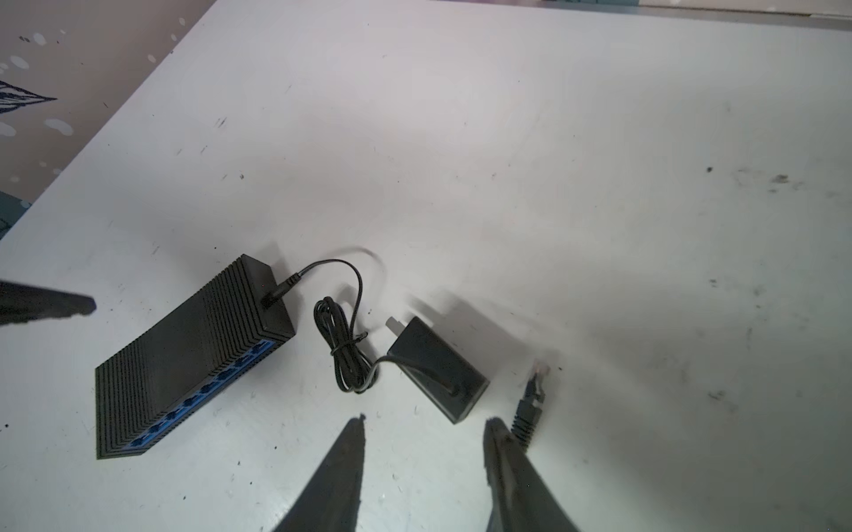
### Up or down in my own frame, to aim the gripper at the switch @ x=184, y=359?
Down

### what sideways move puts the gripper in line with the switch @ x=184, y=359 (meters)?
Left by 0.165 meters

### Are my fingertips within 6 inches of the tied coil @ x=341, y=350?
Yep

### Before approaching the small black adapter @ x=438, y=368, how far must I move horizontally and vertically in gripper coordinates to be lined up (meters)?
Right by 0.009 meters / down by 0.026 meters

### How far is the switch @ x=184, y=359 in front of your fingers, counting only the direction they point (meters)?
~0.097 meters

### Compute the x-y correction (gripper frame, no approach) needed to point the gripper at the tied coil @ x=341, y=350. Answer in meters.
Left by 0.052 meters / down by 0.047 meters

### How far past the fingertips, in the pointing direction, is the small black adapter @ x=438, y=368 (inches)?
~2.0 inches

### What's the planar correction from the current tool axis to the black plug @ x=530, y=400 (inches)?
Right by 2.2 inches / down by 1.6 inches

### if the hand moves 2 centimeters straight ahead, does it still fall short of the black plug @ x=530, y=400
Yep

